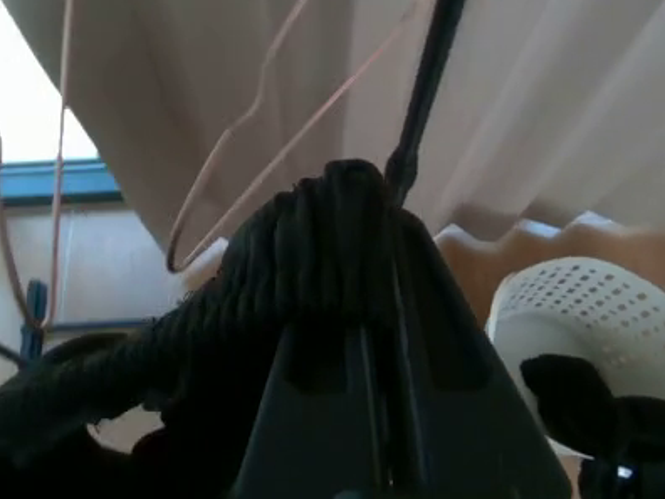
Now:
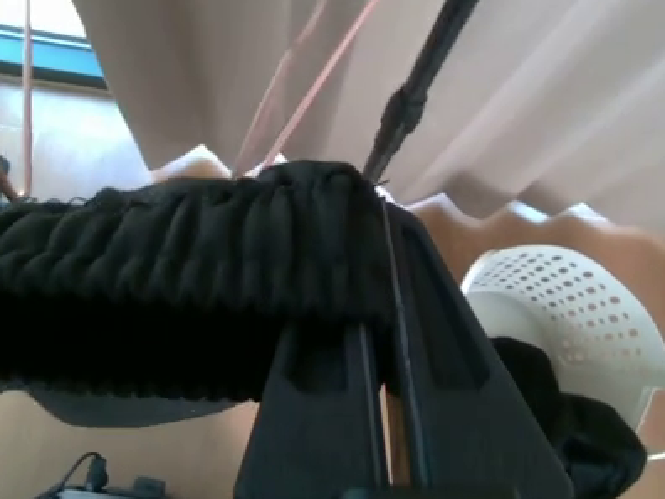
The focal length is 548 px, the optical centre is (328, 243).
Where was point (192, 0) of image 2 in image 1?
[192, 109]
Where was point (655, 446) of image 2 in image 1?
out of view
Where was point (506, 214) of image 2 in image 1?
[517, 233]
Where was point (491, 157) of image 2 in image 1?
[488, 184]
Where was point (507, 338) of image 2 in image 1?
[549, 355]
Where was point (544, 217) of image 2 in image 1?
[555, 230]
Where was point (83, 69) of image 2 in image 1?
[101, 187]
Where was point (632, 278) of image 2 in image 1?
[654, 272]
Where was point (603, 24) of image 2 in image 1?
[559, 52]
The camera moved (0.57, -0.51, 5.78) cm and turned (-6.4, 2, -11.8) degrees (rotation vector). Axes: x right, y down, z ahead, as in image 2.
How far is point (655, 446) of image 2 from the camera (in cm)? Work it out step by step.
Match in image 1: out of view, so can't triangulate
Depth by eye ≈ 104.1 cm
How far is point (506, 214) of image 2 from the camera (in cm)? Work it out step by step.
Match in image 1: (517, 233)
Lens distortion: small
Corrected for the turn = (517, 233) rotated by (6.4, -2, 11.8) degrees = (501, 209)
Disparity in x = 501 − 506 = -5 px, too small to triangulate
Depth by eye ≈ 142.7 cm
